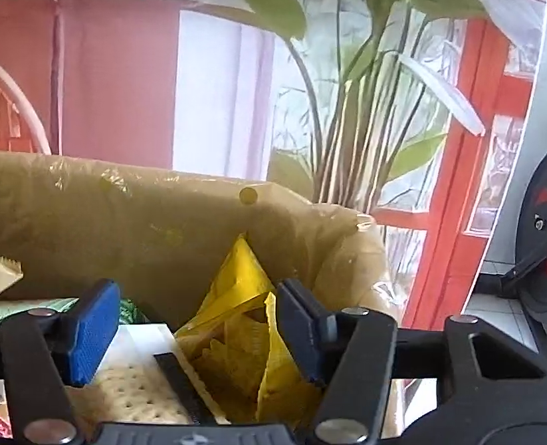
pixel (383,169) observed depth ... 486 mm.
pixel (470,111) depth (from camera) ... 484 mm.
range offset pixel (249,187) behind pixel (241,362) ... 81 mm.
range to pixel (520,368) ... 77 mm.
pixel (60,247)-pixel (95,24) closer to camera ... Pixel (60,247).
